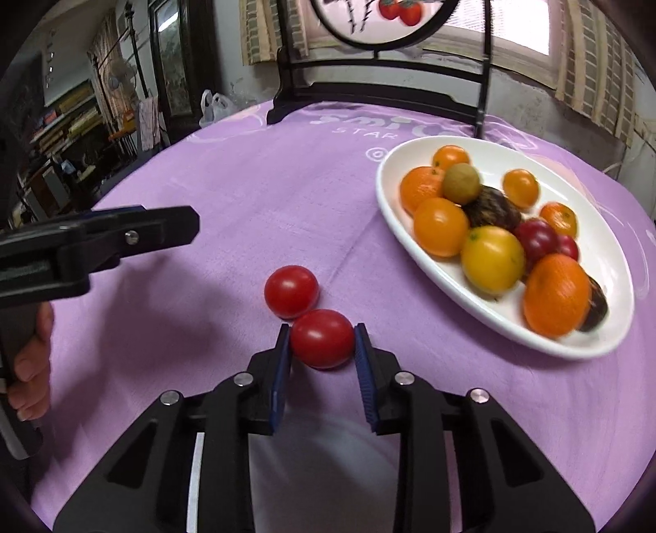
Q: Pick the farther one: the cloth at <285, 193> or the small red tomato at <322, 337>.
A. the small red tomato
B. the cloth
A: B
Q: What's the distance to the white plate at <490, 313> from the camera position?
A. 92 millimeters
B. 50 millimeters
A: A
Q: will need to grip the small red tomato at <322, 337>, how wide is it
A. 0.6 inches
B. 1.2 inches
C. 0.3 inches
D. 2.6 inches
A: B
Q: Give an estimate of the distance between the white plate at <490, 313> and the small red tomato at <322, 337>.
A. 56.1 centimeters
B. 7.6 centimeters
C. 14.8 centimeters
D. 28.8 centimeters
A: B
